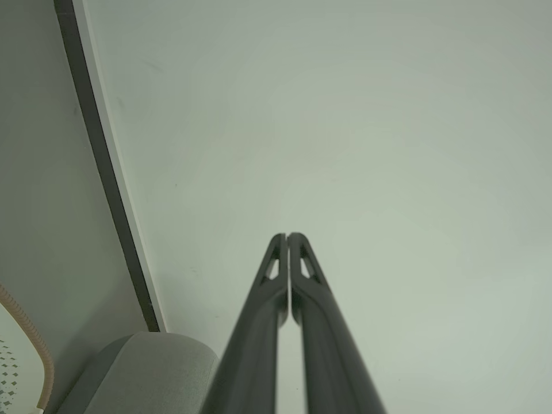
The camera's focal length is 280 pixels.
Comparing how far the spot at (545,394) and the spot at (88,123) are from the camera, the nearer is the spot at (88,123).
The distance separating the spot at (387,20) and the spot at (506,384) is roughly 138.3 cm.
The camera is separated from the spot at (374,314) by 92.8 cm.
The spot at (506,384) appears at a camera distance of 103.9 cm.
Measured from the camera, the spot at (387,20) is 57.9 cm away.
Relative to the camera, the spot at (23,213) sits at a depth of 53.1 cm.
